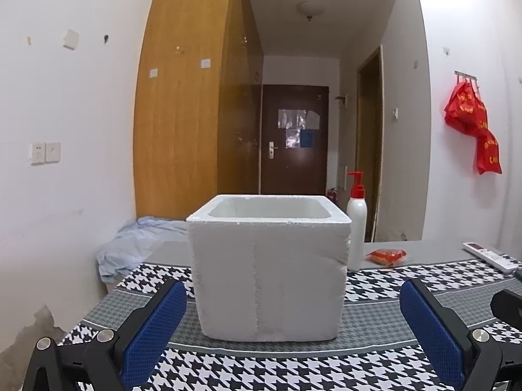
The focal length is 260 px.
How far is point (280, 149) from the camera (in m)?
3.93
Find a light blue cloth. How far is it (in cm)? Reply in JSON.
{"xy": [139, 244], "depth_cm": 118.3}
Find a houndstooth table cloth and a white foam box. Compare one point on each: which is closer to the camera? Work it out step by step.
Houndstooth table cloth: at (290, 382), depth ≈ 22.7 cm
White foam box: at (269, 267), depth ≈ 26.8 cm
Depths: 22.7 < 26.8
Closer: houndstooth table cloth
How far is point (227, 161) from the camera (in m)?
1.75
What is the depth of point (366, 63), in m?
2.35
